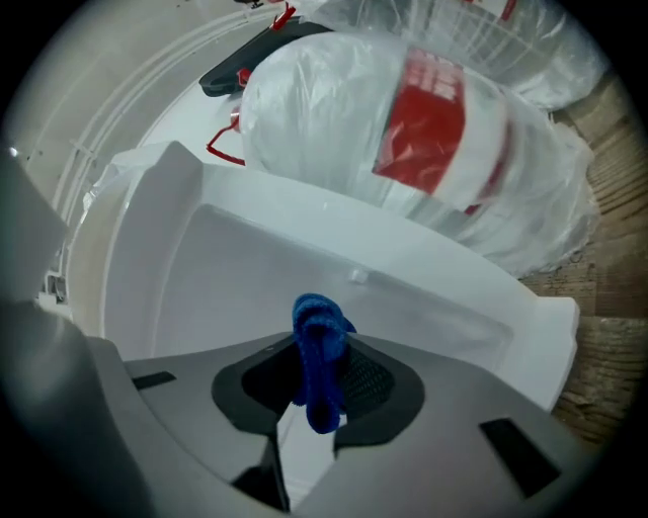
Find the depth of the surface at (314, 390). In centimetres, please. Round it. Answer: 8 centimeters
Determine the distance from the surface at (349, 341) to the small bunched blue cloth located at (321, 375). In centimetres, please. Round it. Answer: 3 centimeters
How far off is the small bunched blue cloth located at (321, 375) from whoever took this picture (centimetres)? Round it. Answer: 8 centimeters
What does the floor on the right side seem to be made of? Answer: Wood or wood-look planks.
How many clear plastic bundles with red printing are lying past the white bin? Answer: There are two of them.
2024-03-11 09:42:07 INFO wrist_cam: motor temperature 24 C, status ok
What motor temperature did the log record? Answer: 24 C
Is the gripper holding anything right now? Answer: Yes, it seems to be holding a small bunched-up blue cloth.
Give an estimate of the distance between the surface at (313, 323) and the surface at (314, 390). In centimetres, please. Round it. Answer: 4 centimeters
